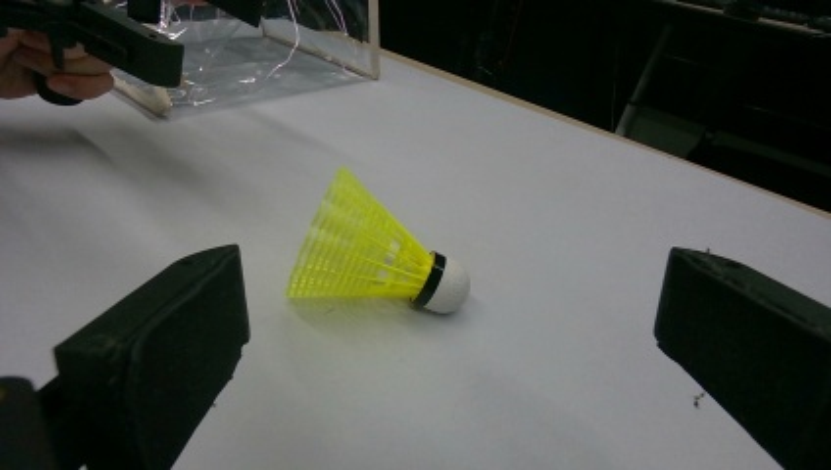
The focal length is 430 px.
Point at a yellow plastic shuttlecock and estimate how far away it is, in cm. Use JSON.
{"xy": [361, 259], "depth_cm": 18.8}
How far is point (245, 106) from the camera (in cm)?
38.2
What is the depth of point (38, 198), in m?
0.234
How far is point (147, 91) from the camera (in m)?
0.352
